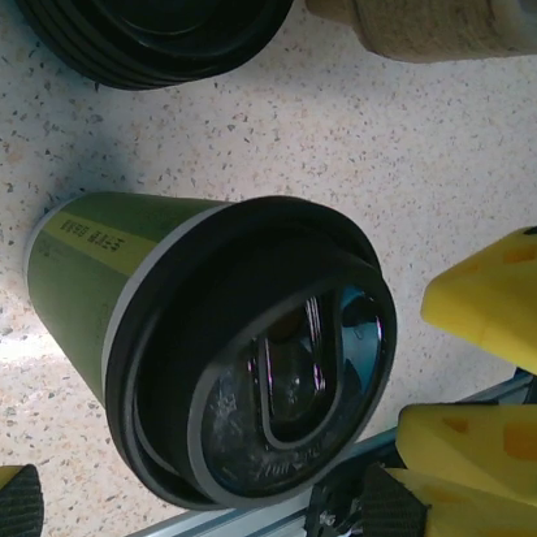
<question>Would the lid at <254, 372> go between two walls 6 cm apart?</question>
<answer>No</answer>
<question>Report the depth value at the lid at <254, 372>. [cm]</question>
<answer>11.7</answer>
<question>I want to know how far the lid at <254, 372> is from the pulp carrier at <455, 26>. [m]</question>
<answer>0.159</answer>
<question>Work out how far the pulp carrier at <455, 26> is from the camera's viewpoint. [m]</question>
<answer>0.184</answer>
